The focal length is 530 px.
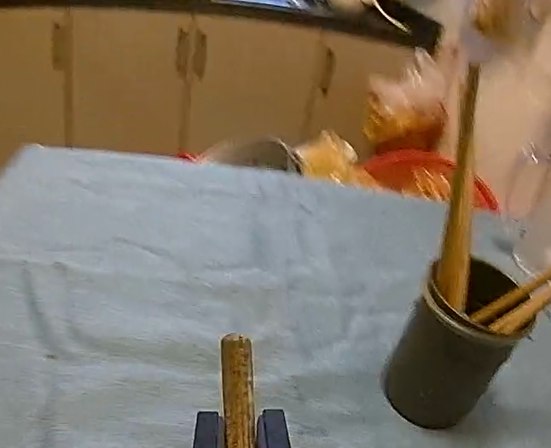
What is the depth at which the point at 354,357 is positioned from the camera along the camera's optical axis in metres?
0.389

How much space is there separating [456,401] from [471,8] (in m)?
1.041

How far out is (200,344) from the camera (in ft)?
1.215

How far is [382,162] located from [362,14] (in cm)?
65.2

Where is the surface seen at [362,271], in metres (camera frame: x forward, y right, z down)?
(0.489, 0.083, 0.044)

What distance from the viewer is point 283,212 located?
553mm

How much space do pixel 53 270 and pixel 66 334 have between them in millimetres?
76

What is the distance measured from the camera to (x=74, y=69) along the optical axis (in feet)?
4.752

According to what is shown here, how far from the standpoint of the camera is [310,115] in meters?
1.565

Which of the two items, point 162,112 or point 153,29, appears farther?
point 162,112

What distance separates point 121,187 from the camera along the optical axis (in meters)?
0.537

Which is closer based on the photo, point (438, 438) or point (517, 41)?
point (438, 438)

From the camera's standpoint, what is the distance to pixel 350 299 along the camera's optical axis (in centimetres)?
45.1

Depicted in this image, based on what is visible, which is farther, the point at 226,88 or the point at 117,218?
the point at 226,88

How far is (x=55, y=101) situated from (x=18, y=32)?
0.258 metres

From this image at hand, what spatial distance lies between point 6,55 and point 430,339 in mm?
1535

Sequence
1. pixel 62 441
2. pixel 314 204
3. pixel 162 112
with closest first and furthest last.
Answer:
pixel 62 441 → pixel 314 204 → pixel 162 112

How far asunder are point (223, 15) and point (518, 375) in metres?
1.271

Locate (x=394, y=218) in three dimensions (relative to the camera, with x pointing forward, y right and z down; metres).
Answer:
(0.592, 0.136, -0.008)

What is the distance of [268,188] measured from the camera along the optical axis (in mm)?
592

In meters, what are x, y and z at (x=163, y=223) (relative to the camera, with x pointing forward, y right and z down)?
(0.494, -0.107, -0.002)

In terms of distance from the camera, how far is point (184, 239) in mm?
479

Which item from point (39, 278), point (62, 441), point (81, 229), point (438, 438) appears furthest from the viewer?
point (81, 229)
